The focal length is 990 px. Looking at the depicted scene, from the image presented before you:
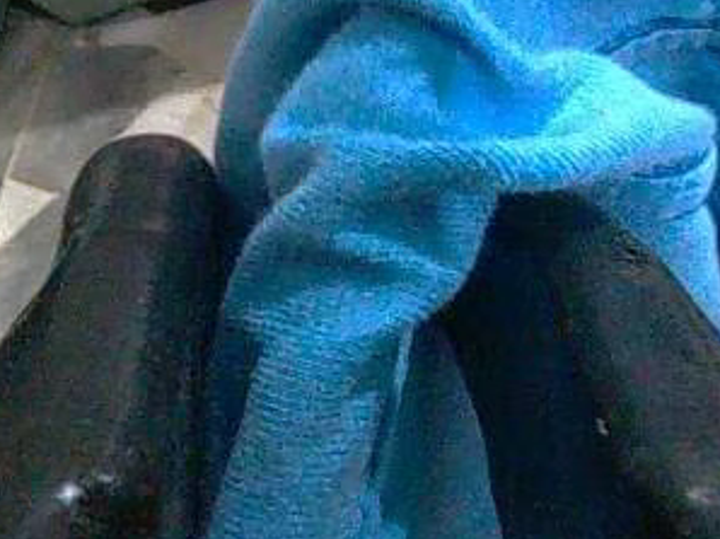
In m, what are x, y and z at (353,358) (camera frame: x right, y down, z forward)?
(-0.001, 0.006, 0.072)

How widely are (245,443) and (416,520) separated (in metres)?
0.031

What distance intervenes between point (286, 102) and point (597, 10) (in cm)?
3.7

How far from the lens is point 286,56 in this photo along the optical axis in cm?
8.4

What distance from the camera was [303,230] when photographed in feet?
0.240

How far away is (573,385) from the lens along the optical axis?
0.070 m

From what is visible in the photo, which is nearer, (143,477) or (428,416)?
(143,477)

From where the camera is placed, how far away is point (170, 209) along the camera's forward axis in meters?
0.074

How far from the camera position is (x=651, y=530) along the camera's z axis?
0.064 metres

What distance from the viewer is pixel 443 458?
0.095m

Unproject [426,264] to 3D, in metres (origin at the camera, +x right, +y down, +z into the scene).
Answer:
(0.005, -0.001, 0.073)

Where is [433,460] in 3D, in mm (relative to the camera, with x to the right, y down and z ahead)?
(7, 17, 95)

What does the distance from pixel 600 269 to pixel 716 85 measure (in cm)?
5.3

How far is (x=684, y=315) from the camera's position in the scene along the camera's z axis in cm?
7.0

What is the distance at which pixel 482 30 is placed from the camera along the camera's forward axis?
2.90 inches

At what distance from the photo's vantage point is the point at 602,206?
8.2cm

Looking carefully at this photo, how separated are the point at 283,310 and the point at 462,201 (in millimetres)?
15

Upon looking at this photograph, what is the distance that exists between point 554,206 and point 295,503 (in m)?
0.030
